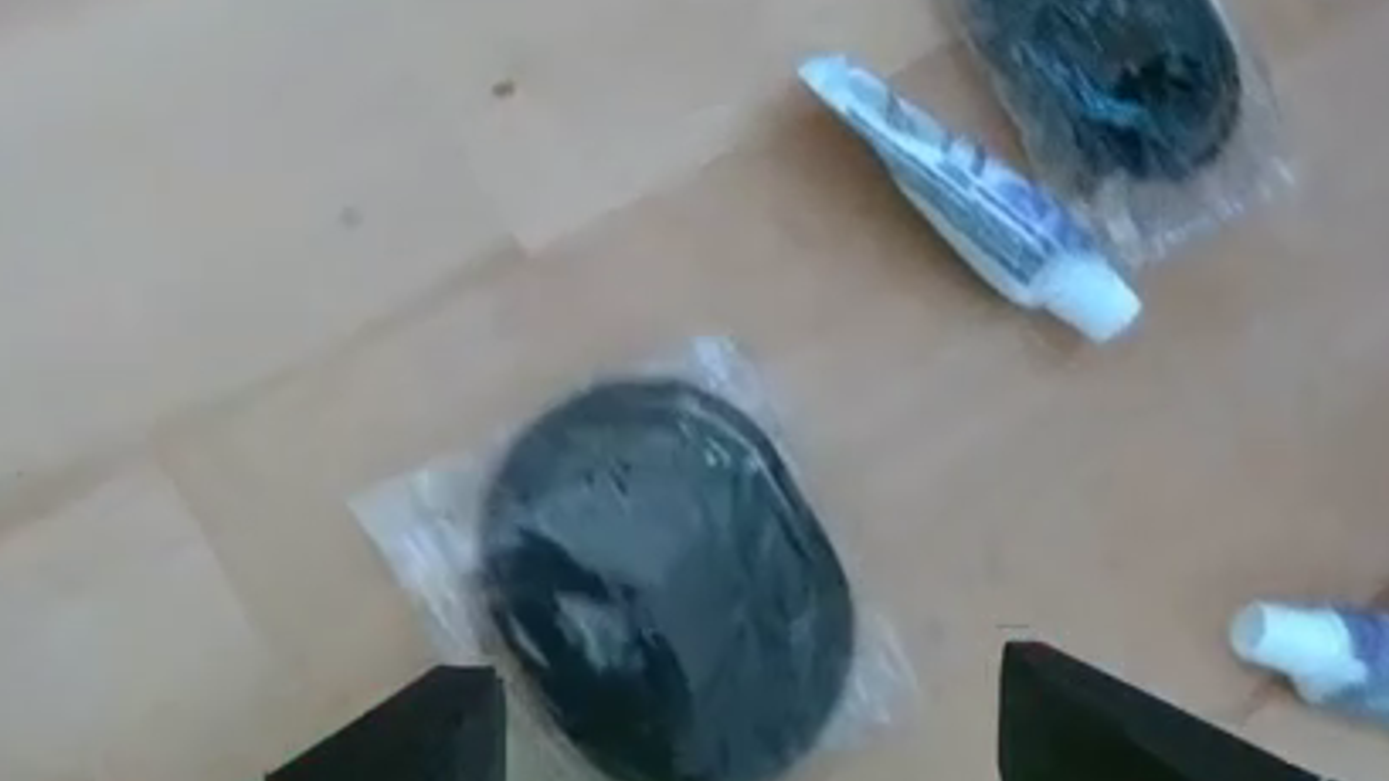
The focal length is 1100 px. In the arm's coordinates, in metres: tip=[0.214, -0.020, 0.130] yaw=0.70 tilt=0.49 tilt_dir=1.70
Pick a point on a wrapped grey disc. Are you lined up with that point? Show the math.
Wrapped grey disc: at (660, 585)
Spot straight below the gripper: (520, 616)
Offset right in the picture ≈ 0.031 m
Offset up in the picture ≈ 0.006 m
Picture right, in the arm's axes = (cos(yaw), sin(yaw)) = (cos(0.70), sin(0.70)) = (0.765, 0.644)
Picture up, in the arm's axes = (-sin(yaw), cos(yaw)) = (-0.644, 0.765)
Move = offset right · picture right + offset up · picture up = 0.031 · (0.765, 0.644) + 0.006 · (-0.644, 0.765) = (0.020, 0.025) m
New position = tip + move = (0.214, -0.020) + (0.020, 0.025) = (0.234, 0.005) m
Distance to move = √(0.020² + 0.025²) = 0.032 m
Lined up (within 0.02 m)? 0.032 ≥ 0.02, so no
